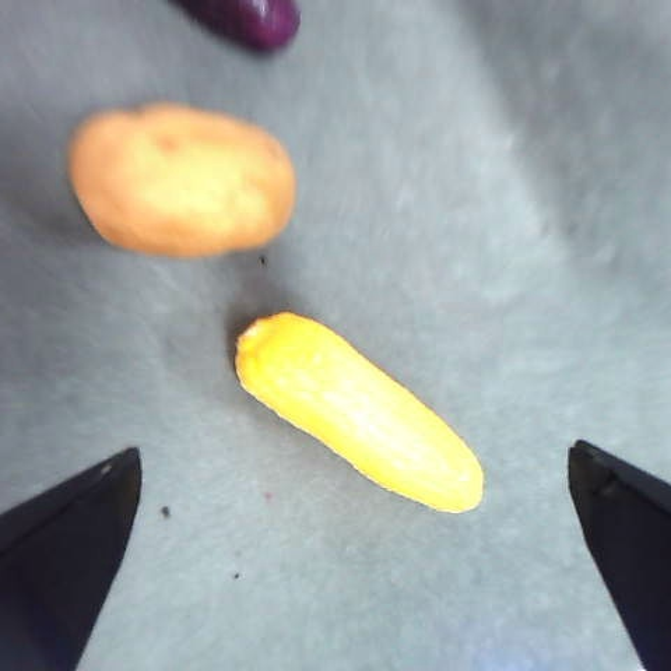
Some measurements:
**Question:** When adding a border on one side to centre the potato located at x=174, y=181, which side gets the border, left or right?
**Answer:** left

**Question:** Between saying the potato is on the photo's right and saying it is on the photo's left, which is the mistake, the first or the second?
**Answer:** the first

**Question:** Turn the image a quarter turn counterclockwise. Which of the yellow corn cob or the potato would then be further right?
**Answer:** the yellow corn cob

